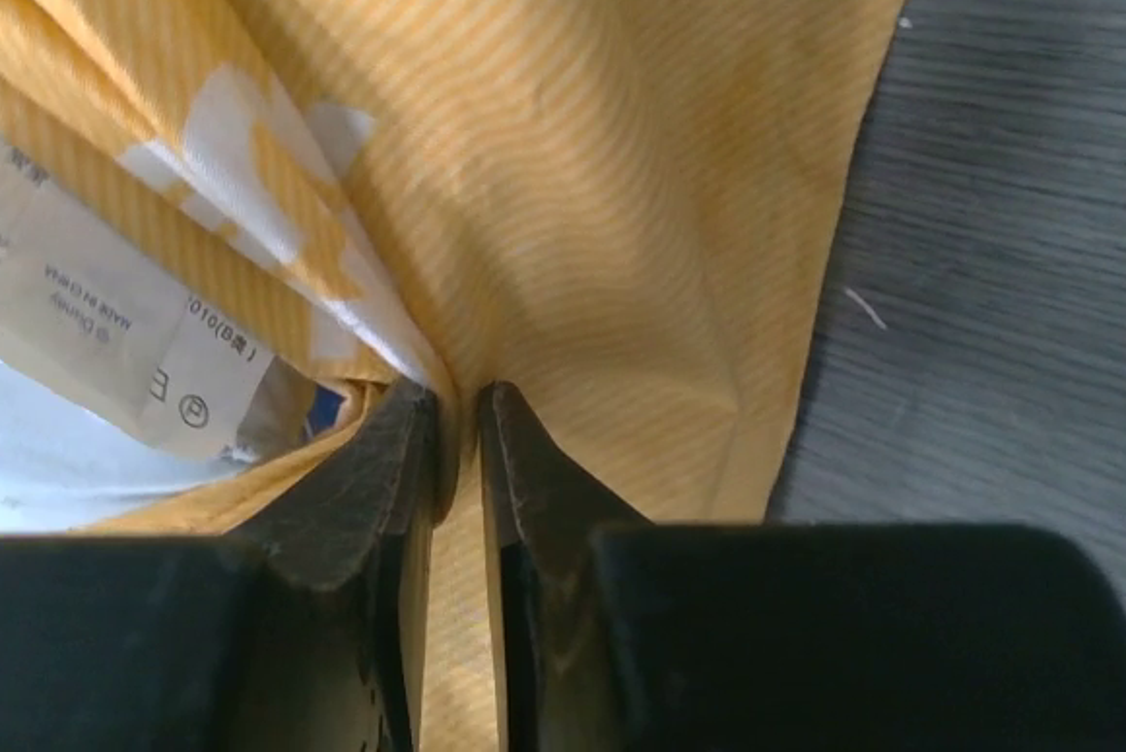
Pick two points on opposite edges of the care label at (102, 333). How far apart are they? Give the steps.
Physical size ≈ 2.6 cm
Edges: (56, 393), (156, 264)
Size in the image = √((156 - 56)² + (393 - 264)²) = 163 px
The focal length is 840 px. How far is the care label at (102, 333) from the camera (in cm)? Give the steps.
Distance from the camera = focal length × physical size / size in the image = 840 × 2.6 / 163 = 13.4 cm
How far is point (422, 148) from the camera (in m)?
0.13
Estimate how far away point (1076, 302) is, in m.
0.13
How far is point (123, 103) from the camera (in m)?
0.12
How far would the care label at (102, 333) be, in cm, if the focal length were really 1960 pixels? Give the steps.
Distance from the camera = focal length × physical size / size in the image = 1960 × 2.6 / 163 = 31.3 cm
